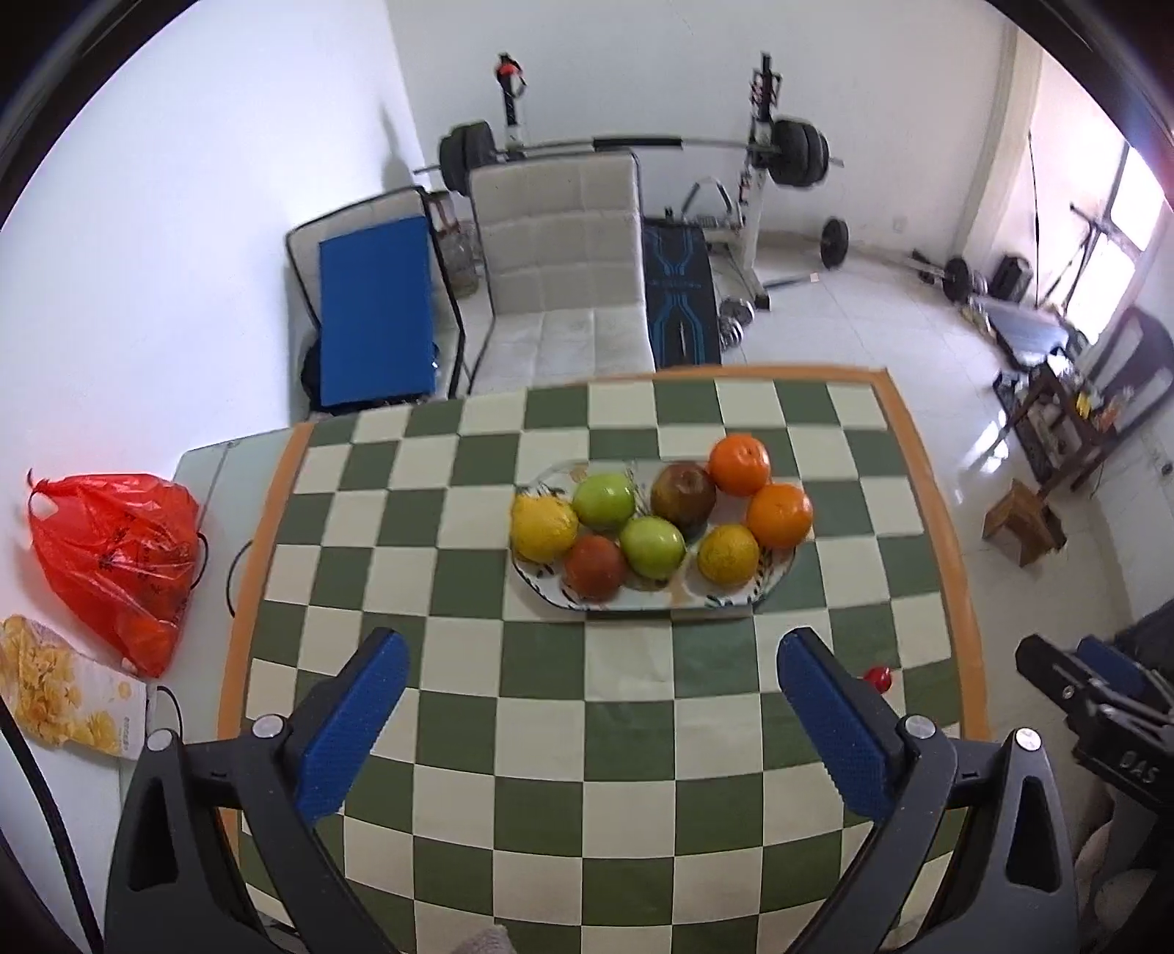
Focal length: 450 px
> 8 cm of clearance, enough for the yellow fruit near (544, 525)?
Yep
